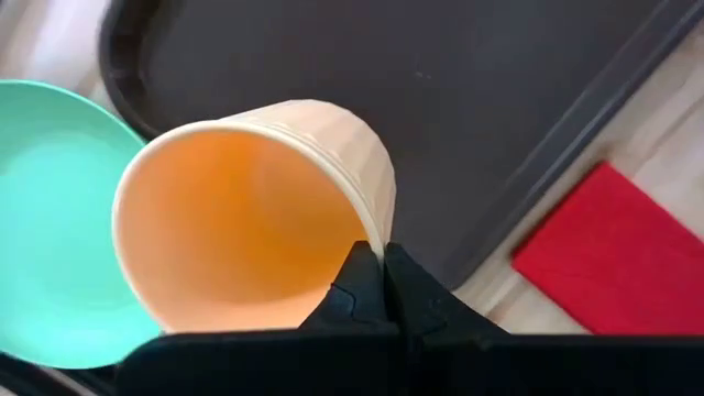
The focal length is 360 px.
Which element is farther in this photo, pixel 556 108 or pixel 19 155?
pixel 19 155

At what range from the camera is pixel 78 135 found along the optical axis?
0.30m

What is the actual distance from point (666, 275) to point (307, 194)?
328mm

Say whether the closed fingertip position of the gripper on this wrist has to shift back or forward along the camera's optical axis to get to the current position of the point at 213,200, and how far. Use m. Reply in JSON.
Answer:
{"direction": "forward", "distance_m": 0.034}

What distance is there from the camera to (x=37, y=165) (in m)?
0.31

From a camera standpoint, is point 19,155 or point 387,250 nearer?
point 387,250

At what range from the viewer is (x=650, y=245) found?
0.30 meters

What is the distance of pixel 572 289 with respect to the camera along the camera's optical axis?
1.009ft

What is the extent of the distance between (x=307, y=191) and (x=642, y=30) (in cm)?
29.1

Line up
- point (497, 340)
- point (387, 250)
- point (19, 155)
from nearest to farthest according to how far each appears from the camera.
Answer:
point (497, 340)
point (387, 250)
point (19, 155)

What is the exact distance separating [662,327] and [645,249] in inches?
3.02

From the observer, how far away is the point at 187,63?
28.7cm

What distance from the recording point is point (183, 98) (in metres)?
0.29

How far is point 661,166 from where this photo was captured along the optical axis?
29.5 centimetres

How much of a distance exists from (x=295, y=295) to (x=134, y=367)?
0.402 ft

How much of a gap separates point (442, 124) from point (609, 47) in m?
0.14

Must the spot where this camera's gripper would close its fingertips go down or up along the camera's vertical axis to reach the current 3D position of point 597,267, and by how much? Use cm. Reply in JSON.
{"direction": "down", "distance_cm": 3.9}

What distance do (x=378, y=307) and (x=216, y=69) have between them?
28.0 cm

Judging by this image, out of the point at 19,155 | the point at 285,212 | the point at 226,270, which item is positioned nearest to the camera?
the point at 226,270

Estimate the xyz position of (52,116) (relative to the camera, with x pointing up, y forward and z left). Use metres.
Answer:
(0.070, 0.291, 0.249)

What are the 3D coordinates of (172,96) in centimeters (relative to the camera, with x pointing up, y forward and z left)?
(8.7, 29.4, 15.1)

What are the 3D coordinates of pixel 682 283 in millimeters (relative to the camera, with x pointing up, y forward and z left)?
(-71, 305, -284)

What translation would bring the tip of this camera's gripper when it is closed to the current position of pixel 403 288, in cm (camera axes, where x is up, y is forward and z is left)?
(0.0, -3.4, 0.0)

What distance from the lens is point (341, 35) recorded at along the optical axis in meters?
0.28

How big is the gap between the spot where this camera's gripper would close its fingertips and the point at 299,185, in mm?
73

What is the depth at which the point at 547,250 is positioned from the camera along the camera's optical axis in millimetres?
303
